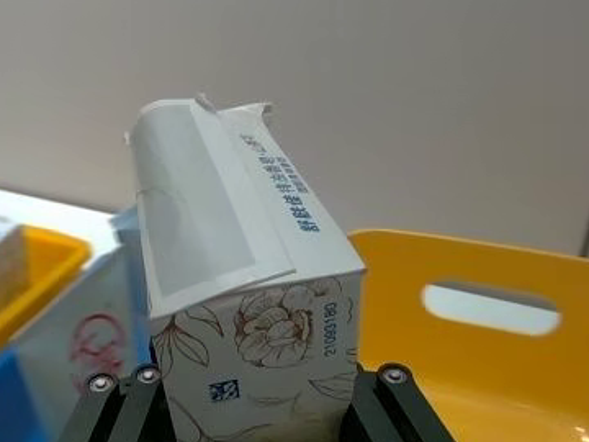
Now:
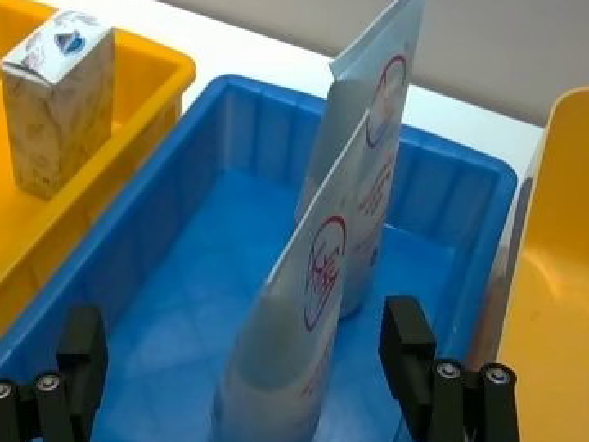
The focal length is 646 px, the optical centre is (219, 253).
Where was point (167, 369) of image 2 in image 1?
out of view
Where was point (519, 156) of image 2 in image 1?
hidden
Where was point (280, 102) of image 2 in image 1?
hidden
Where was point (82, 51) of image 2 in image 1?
out of view
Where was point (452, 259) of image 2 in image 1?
hidden
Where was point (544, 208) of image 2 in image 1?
[366, 331]
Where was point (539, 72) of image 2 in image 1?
hidden
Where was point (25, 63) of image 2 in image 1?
out of view
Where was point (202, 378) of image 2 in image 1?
out of view
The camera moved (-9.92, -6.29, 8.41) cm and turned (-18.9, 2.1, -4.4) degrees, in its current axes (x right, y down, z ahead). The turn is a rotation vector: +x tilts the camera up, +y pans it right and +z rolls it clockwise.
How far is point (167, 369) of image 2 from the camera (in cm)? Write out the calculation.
Match in image 1: out of view, so can't triangulate
Depth by eye ≈ 35.4 cm
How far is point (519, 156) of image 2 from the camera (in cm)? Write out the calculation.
Match in image 1: hidden, so can't triangulate
Depth by eye ≈ 47.3 cm
